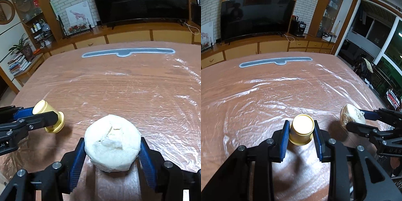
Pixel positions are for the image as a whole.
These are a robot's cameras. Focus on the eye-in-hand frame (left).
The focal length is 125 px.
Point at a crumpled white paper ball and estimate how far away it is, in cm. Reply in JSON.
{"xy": [113, 147], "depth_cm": 9.7}
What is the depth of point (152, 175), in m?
0.070
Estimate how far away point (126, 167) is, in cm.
10.4
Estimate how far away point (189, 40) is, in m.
1.187
